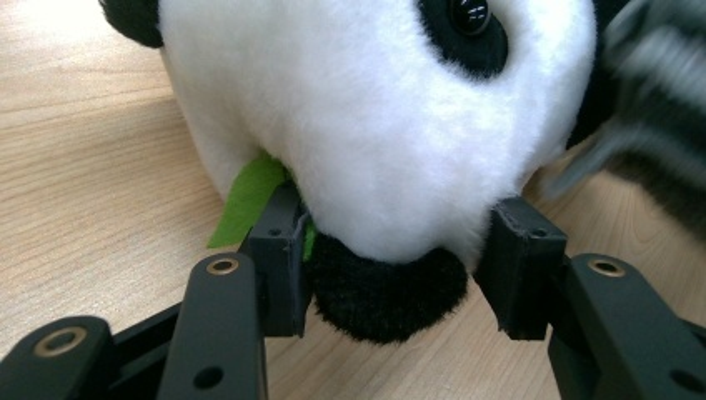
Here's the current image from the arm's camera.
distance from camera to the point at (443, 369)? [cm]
13.7 cm

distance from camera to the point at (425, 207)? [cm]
7.4 cm

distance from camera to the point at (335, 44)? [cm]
7.2 cm

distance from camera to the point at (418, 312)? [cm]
7.7 cm

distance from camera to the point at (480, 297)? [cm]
15.9 cm

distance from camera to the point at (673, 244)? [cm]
23.7 cm

